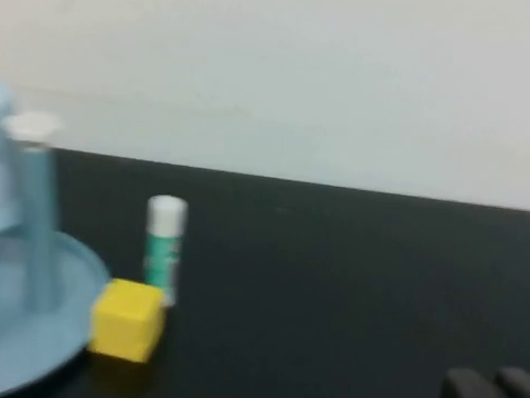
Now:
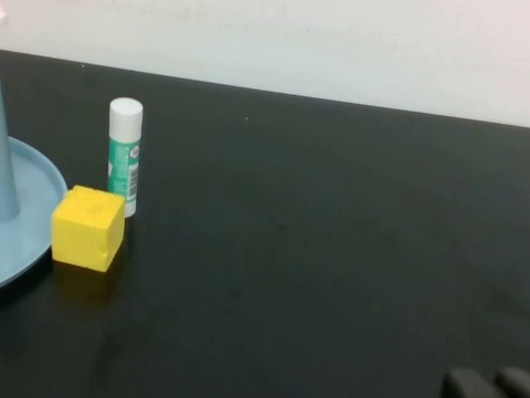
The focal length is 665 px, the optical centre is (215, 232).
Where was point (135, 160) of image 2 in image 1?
[173, 254]
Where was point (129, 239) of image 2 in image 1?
[167, 330]
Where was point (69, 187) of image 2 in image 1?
[109, 279]
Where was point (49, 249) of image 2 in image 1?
[88, 340]
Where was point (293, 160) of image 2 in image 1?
[325, 253]
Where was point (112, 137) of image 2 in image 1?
[151, 232]
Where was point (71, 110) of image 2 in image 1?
[113, 204]
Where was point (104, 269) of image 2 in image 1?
[141, 359]
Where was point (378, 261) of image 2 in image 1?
[411, 356]
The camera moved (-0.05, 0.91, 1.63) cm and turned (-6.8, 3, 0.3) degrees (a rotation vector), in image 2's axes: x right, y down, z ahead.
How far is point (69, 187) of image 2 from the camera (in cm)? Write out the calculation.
Match in image 1: (109, 279)
Lens distortion: small
Corrected for the turn = (109, 279) rotated by (6.8, -3, -0.3) degrees = (73, 201)
Shift in y = 201 - 187 = 14 px
Pixels from centre = 201 - 232 = -31 px
Depth = (focal length * move down - pixels from centre * move ahead) / shift = (665 * 0.91 - (-31) * 1.63) / 14 = (605.15 - (-50.53)) / 14 = 655.68 / 14 = 46.8 cm
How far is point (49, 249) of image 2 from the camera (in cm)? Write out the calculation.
Match in image 1: (88, 340)
Lens distortion: small
Corrected for the turn = (88, 340) rotated by (6.8, -3, -0.3) degrees = (54, 262)
Shift in y = 262 - 249 = 13 px
Pixels from centre = 262 - 232 = 30 px
Depth = (focal length * move down - pixels from centre * move ahead) / shift = (665 * 0.91 - 30 * 1.63) / 13 = (605.15 - 48.9) / 13 = 556.25 / 13 = 42.8 cm
